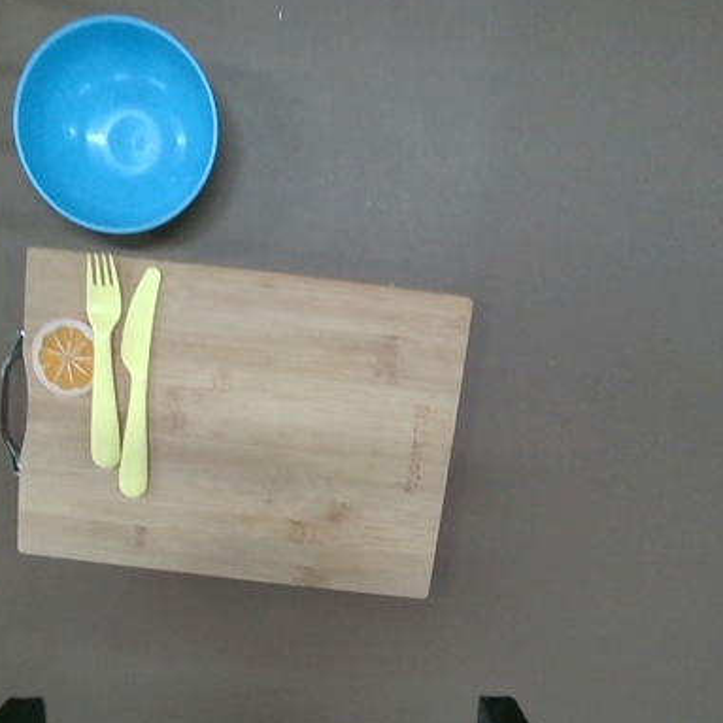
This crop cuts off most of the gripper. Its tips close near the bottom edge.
my fingertips and the wooden cutting board @ column 306, row 391: how far apart (mm)?
=> about 398 millimetres
Where does the orange @ column 63, row 348 lie vertically with respect to the gripper's line of approach, according to the wrist camera (mm)?
=> up 94 millimetres
How far should the end effector advance along its axis to be level with the orange @ column 63, row 348 (mm)?
=> about 382 millimetres
What is the lateral distance, with direction, from the gripper tips to the orange @ column 63, row 348 (mm)?
=> left 172 millimetres
